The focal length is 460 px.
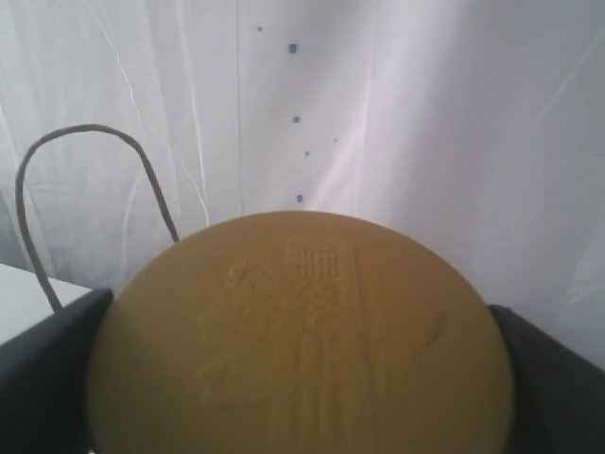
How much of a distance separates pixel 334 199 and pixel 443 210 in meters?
0.123

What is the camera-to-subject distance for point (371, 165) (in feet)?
1.664

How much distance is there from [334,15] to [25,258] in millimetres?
692

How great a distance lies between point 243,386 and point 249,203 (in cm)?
52.7

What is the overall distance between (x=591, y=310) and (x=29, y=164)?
0.766m

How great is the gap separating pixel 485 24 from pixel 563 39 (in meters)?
0.064

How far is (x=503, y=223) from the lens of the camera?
486mm

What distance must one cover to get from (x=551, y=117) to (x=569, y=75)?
39 mm

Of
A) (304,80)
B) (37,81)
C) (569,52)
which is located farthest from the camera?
(37,81)

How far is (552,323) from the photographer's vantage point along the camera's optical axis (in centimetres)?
51.8

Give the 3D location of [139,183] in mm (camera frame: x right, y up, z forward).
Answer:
(-225, 33, 649)

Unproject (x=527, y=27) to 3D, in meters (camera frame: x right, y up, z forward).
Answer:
(0.189, 0.150, 0.394)

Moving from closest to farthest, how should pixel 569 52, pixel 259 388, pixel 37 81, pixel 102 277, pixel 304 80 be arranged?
pixel 259 388
pixel 569 52
pixel 304 80
pixel 37 81
pixel 102 277

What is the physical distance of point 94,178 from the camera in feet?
2.220

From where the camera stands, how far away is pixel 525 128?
43.5 centimetres

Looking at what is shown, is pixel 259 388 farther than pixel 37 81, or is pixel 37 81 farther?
pixel 37 81

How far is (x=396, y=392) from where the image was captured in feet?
0.239

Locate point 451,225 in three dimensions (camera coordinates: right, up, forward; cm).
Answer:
(16.3, -2.1, 50.7)

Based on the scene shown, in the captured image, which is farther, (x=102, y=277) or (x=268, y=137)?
(x=102, y=277)

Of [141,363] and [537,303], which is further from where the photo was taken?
[537,303]

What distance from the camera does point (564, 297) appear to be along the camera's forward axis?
49.8cm

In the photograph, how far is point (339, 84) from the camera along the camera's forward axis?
18.72 inches

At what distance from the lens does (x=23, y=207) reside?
768 millimetres
